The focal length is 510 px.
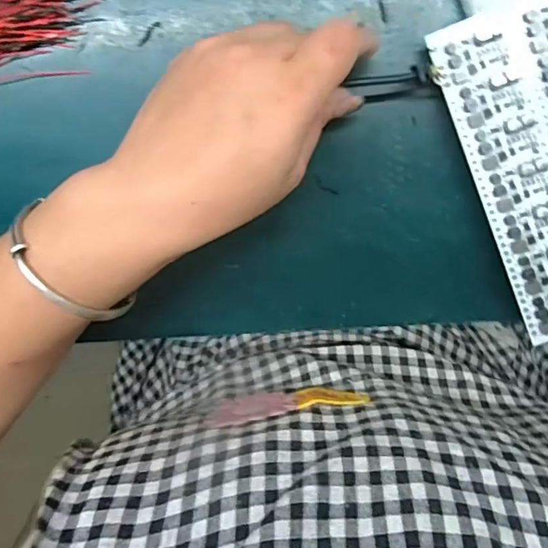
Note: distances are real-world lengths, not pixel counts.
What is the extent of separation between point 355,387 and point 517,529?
0.09m

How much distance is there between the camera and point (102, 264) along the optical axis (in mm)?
217

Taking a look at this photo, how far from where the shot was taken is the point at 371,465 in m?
0.20

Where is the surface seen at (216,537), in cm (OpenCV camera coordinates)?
(-1.8, 8.5, 18.3)

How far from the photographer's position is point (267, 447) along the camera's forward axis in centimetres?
21.0

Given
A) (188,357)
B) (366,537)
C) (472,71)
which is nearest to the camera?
(366,537)

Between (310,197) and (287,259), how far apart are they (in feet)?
0.13

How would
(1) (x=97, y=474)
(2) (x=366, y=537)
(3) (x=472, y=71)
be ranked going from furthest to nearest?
(3) (x=472, y=71) > (1) (x=97, y=474) > (2) (x=366, y=537)

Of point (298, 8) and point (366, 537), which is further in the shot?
point (298, 8)

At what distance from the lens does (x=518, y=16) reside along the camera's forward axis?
236 mm

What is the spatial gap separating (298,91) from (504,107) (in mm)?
122

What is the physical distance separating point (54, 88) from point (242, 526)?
0.25m

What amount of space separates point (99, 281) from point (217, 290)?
0.09 metres

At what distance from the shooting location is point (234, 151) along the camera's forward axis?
0.653ft

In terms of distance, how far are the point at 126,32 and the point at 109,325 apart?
165mm

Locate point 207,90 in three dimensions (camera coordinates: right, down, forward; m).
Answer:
(-0.027, -0.074, 0.199)

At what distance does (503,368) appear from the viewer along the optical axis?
365mm

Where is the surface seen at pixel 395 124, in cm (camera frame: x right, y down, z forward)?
(6.8, -8.4, 27.5)

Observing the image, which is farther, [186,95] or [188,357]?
[188,357]

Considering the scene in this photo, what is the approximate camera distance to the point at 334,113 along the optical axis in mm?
246

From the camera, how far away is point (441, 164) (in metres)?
0.28

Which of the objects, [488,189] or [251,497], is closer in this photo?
[251,497]

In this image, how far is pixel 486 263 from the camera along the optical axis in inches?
11.41
